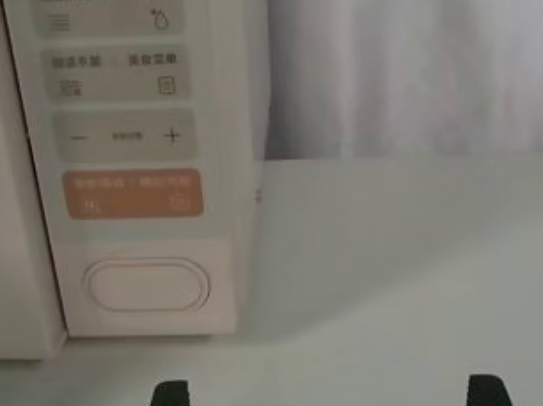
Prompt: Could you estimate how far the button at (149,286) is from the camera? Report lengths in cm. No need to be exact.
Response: about 31 cm

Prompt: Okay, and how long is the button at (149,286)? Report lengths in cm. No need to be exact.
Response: about 5 cm

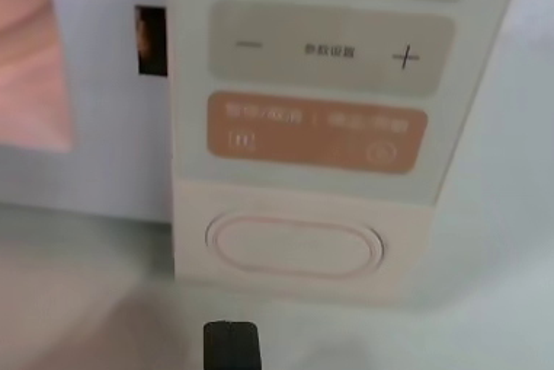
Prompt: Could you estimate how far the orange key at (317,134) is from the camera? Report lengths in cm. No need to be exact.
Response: about 16 cm

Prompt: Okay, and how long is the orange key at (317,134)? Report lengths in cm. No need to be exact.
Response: about 6 cm

